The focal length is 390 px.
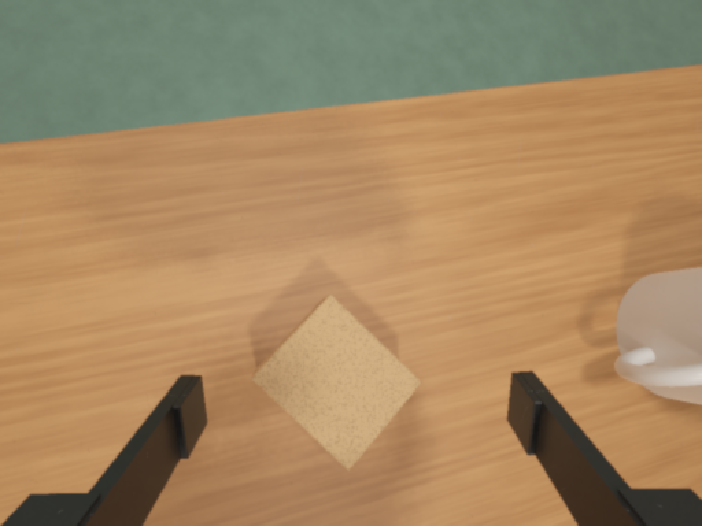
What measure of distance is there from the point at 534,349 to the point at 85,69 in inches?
47.80

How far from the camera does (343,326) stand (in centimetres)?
19.9

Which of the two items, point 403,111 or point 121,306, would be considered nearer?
point 121,306

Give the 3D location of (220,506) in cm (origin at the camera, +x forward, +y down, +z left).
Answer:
(21.4, 13.3, 7.2)

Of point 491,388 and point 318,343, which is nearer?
point 318,343

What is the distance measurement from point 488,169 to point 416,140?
54 mm

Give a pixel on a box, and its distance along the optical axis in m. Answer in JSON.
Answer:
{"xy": [336, 381], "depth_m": 0.195}

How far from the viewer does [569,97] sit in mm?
290

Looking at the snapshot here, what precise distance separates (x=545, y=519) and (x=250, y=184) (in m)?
0.276

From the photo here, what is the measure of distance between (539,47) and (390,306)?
4.390 ft

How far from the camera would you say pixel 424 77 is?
3.770 feet

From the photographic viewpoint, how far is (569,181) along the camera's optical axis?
279 mm

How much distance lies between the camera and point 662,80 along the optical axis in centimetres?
30.6

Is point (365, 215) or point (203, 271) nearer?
point (203, 271)

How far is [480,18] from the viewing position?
3.970ft

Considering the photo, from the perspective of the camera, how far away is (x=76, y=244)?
22.1 centimetres

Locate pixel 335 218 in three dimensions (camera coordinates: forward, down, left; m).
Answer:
(0.248, -0.028, 0.010)

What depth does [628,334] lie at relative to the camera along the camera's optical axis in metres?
0.259
